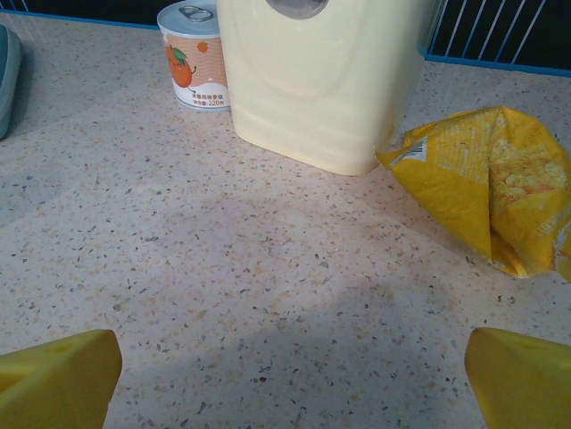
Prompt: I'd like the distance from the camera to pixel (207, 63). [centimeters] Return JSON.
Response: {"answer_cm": 26.6}

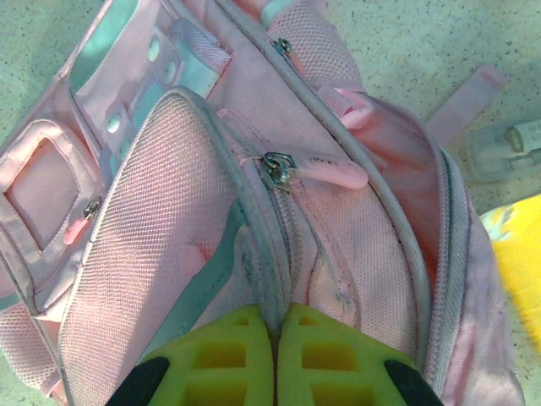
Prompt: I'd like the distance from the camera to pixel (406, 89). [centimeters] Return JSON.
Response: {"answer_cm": 29.4}

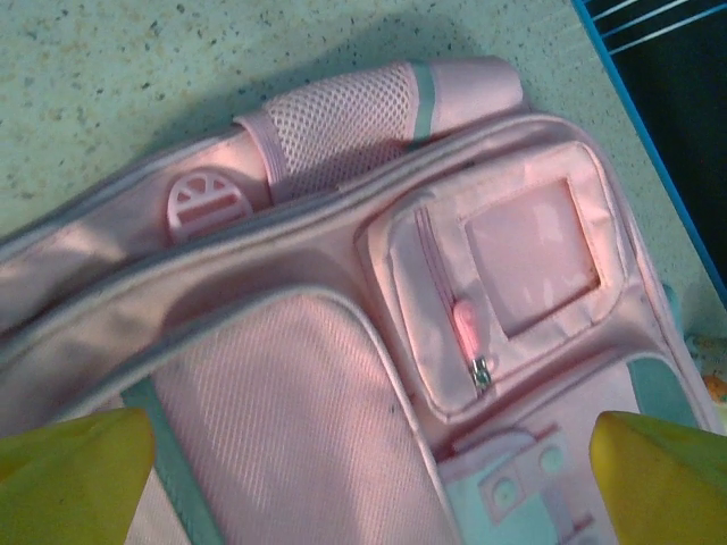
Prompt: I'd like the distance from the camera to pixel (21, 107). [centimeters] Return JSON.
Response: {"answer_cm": 16.3}

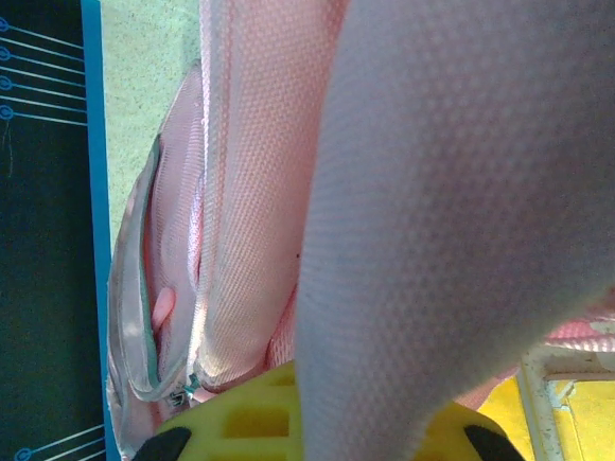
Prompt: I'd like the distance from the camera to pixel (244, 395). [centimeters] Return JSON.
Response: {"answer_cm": 7.4}

